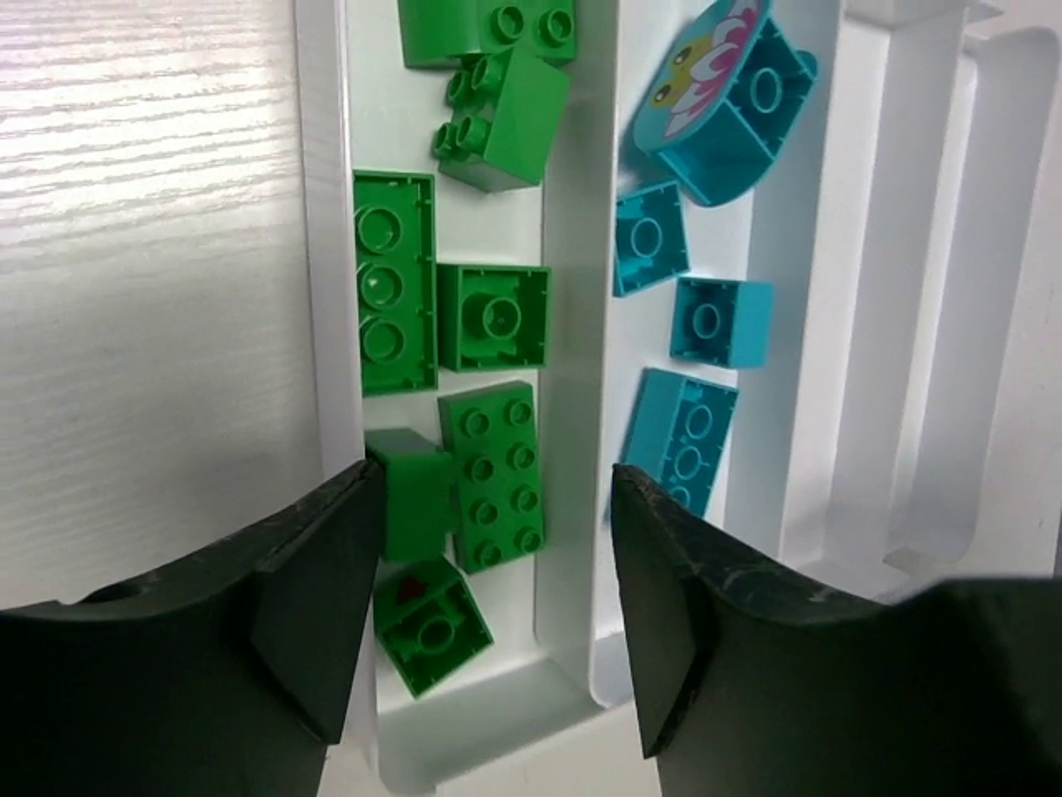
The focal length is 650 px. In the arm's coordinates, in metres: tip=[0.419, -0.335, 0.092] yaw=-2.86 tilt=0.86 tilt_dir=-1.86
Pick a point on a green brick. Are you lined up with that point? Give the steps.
Green brick: pixel (488, 424)
Spot straight below the gripper: (397, 426)
Offset right in the picture ≈ 0.031 m
Offset up in the picture ≈ -0.003 m
Picture right, in the arm's axes = (cos(yaw), sin(yaw)) = (cos(-2.86), sin(-2.86)) = (-0.961, -0.278)
Picture up, in the arm's axes = (-sin(yaw), cos(yaw)) = (0.278, -0.961)
Move = offset right * picture right + offset up * picture up = 0.031 * (-0.961, -0.278) + (-0.003) * (0.278, -0.961) = (-0.031, -0.006) m
Target = tip + move = (0.419, -0.335) + (-0.031, -0.006) = (0.388, -0.341) m
Distance to move = sqrt((-0.031)^2 + (-0.006)^2) = 0.032 m
Lined up (within 0.02 m)? 0.032 >= 0.02, so no
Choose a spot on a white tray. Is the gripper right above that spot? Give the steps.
White tray: pixel (893, 455)
Spot straight below the gripper: (397, 426)
Offset right in the picture ≈ 0.242 m
Offset up in the picture ≈ -0.040 m
Picture right, in the arm's axes = (cos(yaw), sin(yaw)) = (cos(-2.86), sin(-2.86)) = (-0.961, -0.278)
Picture up, in the arm's axes = (-sin(yaw), cos(yaw)) = (0.278, -0.961)
Move = offset right * picture right + offset up * picture up = 0.242 * (-0.961, -0.278) + (-0.040) * (0.278, -0.961) = (-0.244, -0.029) m
Target = tip + move = (0.419, -0.335) + (-0.244, -0.029) = (0.175, -0.364) m
Distance to move = sqrt((-0.244)^2 + (-0.029)^2) = 0.246 m
Lined up (within 0.02 m)? 0.246 >= 0.02, so no
